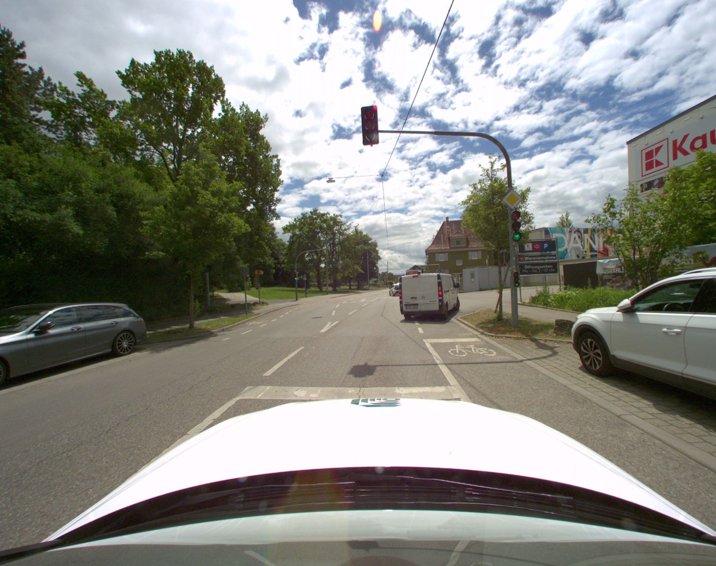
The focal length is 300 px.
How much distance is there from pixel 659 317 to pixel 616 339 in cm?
74

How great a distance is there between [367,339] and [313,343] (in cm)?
154

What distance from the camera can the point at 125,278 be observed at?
538 inches

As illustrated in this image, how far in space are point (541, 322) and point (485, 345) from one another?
343cm

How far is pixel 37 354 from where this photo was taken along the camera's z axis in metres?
6.30

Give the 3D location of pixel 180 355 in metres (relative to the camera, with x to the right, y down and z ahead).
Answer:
(-4.40, 1.78, 7.73)

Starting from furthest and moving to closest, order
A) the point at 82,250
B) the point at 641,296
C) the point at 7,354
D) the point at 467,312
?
the point at 467,312, the point at 82,250, the point at 7,354, the point at 641,296

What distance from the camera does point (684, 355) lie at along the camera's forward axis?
10.1 feet

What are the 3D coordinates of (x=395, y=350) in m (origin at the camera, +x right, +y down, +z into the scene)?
(0.90, 1.57, 7.04)

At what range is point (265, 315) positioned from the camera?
771 inches

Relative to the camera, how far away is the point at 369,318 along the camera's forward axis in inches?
528

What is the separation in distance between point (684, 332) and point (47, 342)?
10.4 m

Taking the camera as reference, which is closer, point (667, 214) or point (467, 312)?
point (667, 214)

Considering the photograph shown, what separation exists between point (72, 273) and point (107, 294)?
1.64 meters

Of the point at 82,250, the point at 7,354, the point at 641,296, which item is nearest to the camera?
the point at 641,296

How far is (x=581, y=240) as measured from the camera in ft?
178

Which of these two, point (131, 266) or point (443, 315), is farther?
point (131, 266)

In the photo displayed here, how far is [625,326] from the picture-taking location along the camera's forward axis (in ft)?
12.6

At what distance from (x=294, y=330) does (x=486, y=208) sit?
7958mm

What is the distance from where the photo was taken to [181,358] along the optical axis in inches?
293

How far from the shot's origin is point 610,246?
10018mm

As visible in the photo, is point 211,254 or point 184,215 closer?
point 184,215

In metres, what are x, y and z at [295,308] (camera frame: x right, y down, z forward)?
(-4.67, 1.94, 23.18)
